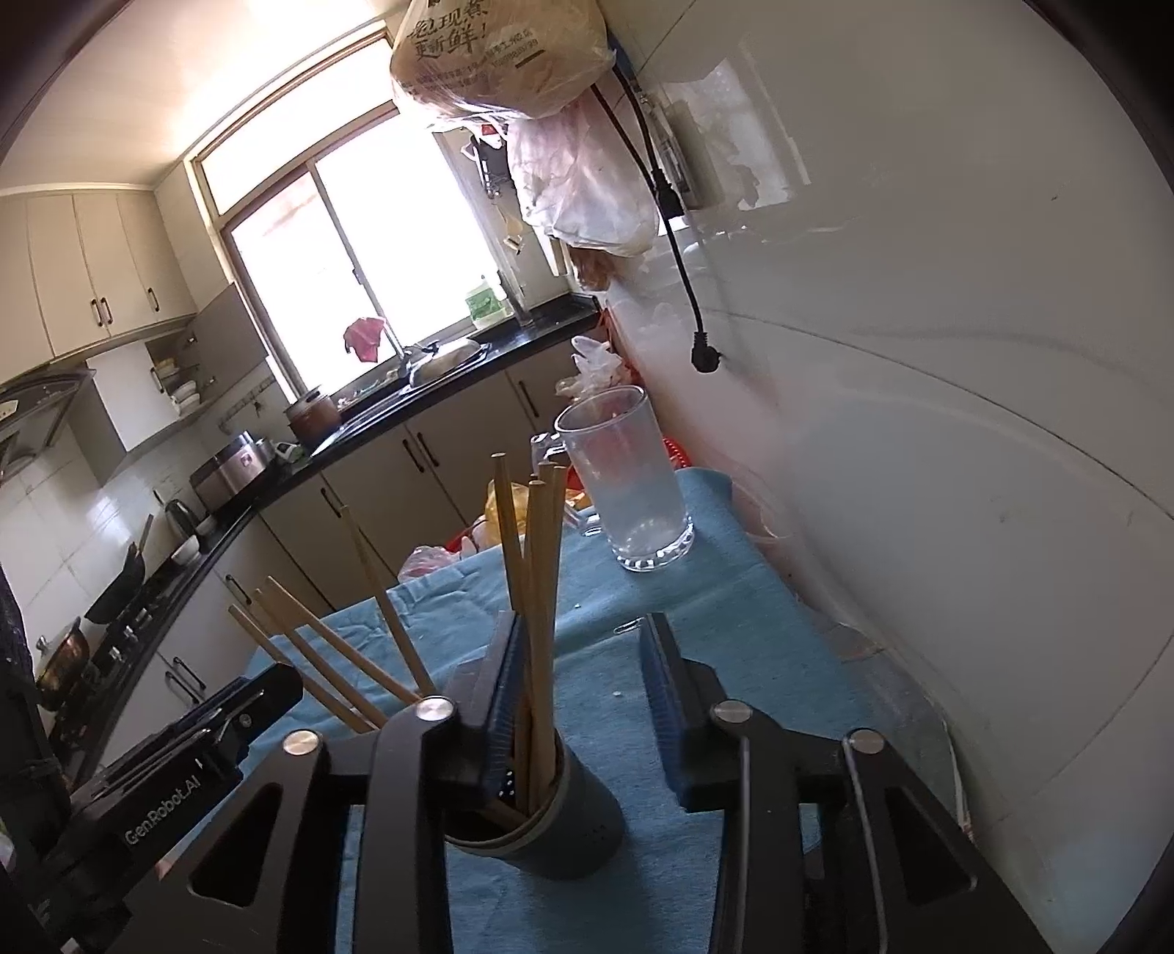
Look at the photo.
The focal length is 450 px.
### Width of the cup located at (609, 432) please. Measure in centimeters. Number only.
7.5

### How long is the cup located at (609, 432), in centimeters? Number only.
16.4

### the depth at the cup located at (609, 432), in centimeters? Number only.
34.1

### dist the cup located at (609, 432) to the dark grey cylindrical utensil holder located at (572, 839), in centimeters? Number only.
27.6

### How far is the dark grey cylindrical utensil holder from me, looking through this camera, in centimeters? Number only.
17.8

